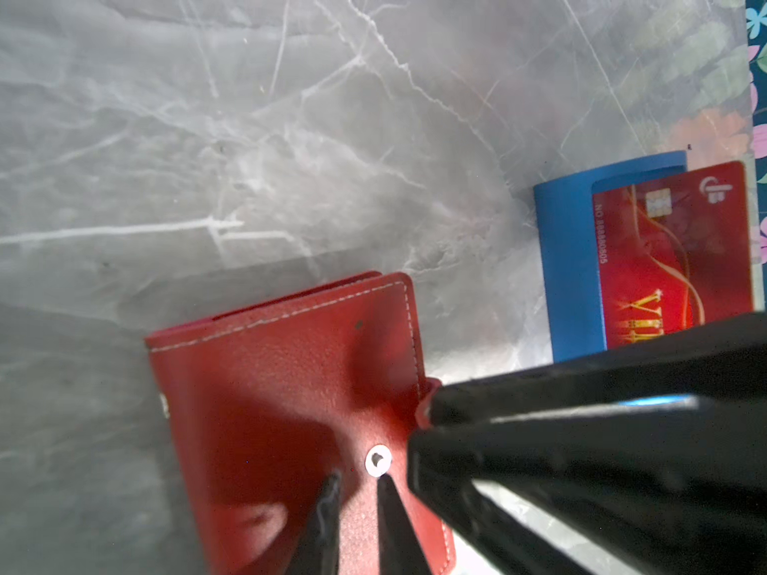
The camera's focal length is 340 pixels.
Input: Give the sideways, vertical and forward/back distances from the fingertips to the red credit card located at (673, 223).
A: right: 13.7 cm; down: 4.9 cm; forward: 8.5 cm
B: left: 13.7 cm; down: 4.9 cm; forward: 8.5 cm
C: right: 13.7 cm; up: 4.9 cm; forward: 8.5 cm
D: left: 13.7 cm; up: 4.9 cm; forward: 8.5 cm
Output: C: right: 13.7 cm; up: 4.9 cm; forward: 8.5 cm
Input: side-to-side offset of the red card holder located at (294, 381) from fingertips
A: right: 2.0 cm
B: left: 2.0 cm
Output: B: left: 2.0 cm
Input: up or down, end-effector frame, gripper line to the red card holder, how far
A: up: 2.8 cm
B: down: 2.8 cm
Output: A: up: 2.8 cm
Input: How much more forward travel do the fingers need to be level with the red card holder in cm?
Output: 1.0 cm
